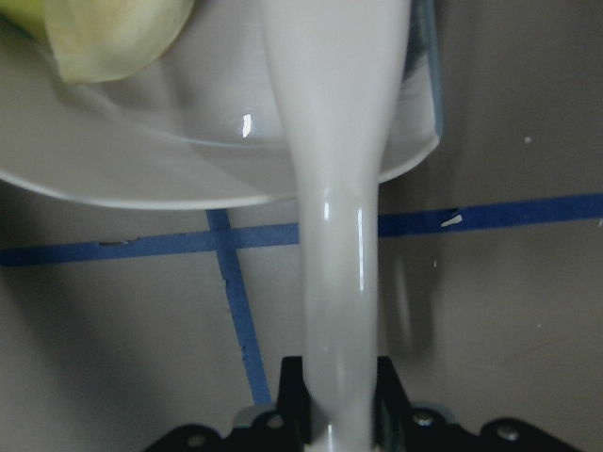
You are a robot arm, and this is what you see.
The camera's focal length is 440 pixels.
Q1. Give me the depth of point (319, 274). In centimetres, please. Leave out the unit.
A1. 12.7

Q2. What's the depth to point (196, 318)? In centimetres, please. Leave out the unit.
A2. 21.4

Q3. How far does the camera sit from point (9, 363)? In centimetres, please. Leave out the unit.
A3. 25.3

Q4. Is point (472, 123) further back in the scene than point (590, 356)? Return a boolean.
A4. False

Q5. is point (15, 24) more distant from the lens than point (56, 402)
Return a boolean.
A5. False

